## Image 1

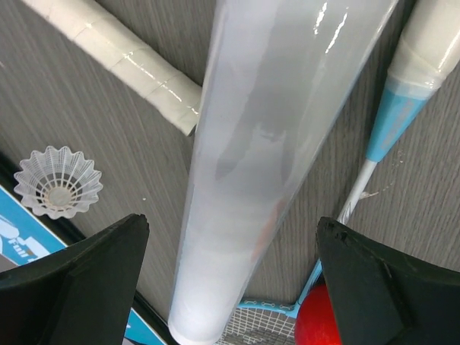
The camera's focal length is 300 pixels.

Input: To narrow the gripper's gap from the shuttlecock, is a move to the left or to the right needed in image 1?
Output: left
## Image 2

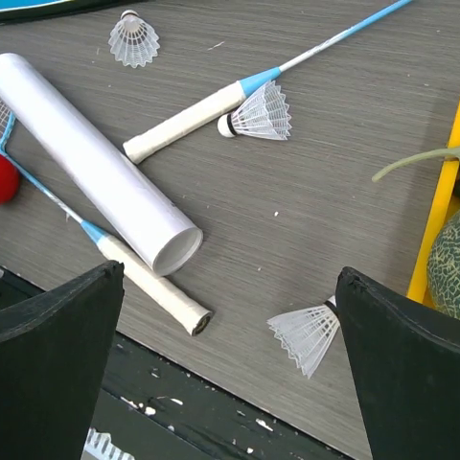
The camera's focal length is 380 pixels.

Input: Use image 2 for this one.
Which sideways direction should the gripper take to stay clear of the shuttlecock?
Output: right
